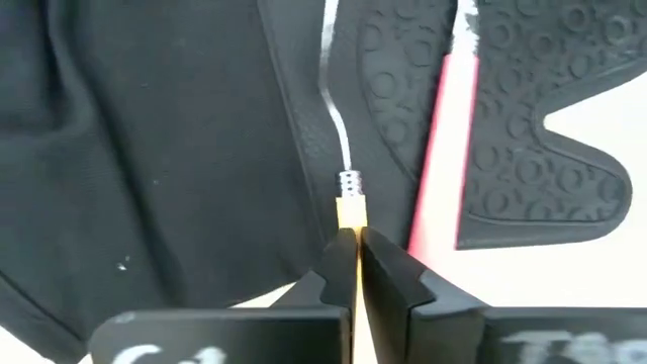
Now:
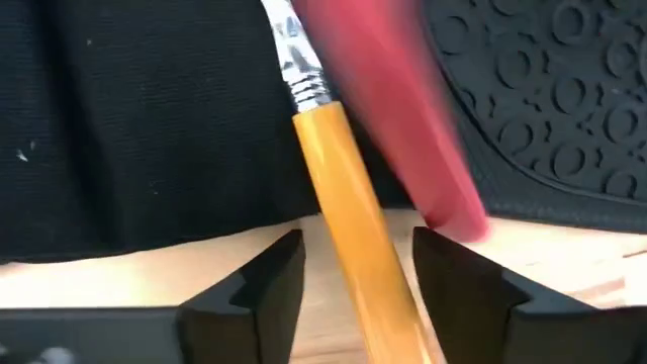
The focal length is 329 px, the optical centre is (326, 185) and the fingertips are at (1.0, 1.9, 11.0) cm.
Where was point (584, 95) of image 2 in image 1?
[497, 156]
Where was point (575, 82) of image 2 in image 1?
[490, 148]
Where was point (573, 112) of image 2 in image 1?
[493, 169]
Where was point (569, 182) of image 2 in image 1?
[501, 217]
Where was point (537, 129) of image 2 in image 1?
[468, 185]
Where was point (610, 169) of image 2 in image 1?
[529, 203]
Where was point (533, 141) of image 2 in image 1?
[467, 194]
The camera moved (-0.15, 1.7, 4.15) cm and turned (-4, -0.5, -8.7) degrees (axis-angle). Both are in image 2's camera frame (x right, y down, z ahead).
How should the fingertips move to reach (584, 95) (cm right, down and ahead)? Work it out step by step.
Match in image 1: (497, 156)
Lens distortion: small
With the camera's turn undone = (497, 156) rotated by (4, 0.5, 8.7) degrees = (506, 159)
Parallax in x = 506 - 584 = -78 px
Pixels from centre = 506 - 326 = 180 px
Depth = (focal length * move right - pixels from centre * move ahead) / parallax = (329 * (-0.15) - 180 * 4.15) / (-78) = (-49.35 - 747) / (-78) = -796.35 / (-78) = 10.2 cm
Right of the camera = (x - centre x) * depth / focal length = (584 - 326) * 10.2 / 329 = 8.0 cm
Down from the camera = (y - centre y) * depth / focal length = (95 - 185) * 10.2 / 329 = -2.8 cm
From the fingertips = (right, down, depth) - fingertips = (8.0, -2.8, 10.2) - (1.0, 1.9, 11.0) = (7.0, -4.7, -0.8) cm
Between the fingers? no
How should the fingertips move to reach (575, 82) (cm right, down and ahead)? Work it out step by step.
Match in image 1: (490, 148)
Lens distortion: small
With the camera's turn undone = (490, 148) rotated by (4, 0.5, 8.7) degrees = (500, 150)
Parallax in x = 500 - 575 = -75 px
Pixels from centre = 500 - 326 = 174 px
Depth = (focal length * move right - pixels from centre * move ahead) / parallax = (329 * (-0.15) - 174 * 4.15) / (-75) = (-49.35 - 722.1) / (-75) = -771.45 / (-75) = 10.3 cm
Right of the camera = (x - centre x) * depth / focal length = (575 - 326) * 10.3 / 329 = 7.8 cm
Down from the camera = (y - centre y) * depth / focal length = (82 - 185) * 10.3 / 329 = -3.2 cm
From the fingertips = (right, down, depth) - fingertips = (7.8, -3.2, 10.3) - (1.0, 1.9, 11.0) = (6.8, -5.1, -0.7) cm
Between the fingers? no
